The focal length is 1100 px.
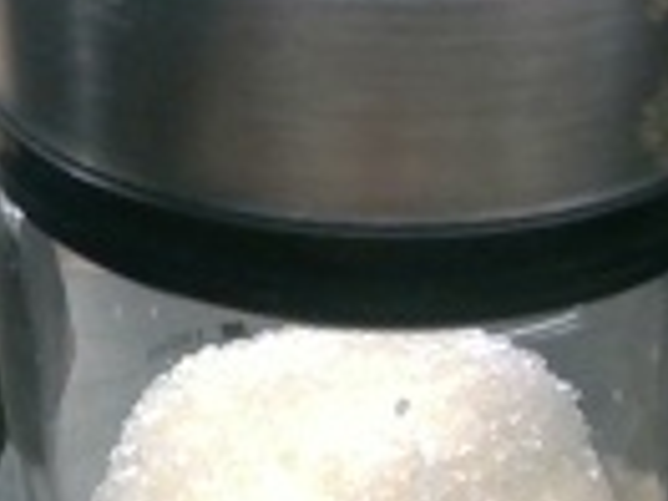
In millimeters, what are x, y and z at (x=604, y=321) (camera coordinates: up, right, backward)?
(-4, 16, -70)

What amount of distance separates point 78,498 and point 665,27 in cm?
5.1

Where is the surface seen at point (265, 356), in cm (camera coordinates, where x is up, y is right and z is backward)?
(-0.6, -0.4, -6.7)

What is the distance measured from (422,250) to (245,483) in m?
0.021

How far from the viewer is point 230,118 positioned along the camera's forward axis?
2.35 inches

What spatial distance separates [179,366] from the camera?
69mm

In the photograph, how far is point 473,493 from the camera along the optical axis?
0.073 meters

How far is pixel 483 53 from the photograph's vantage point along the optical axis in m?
0.058

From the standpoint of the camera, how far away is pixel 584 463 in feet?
0.248

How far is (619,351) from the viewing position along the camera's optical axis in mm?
72

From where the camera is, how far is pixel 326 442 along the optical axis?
7.0 centimetres

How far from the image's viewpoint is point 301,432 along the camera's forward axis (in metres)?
0.070

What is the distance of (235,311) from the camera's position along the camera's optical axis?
6.5 centimetres

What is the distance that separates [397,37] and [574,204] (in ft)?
0.048

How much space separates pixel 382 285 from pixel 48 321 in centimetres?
2.5

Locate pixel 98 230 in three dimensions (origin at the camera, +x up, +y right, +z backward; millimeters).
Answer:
(1, -14, -66)

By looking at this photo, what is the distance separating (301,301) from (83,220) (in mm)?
14
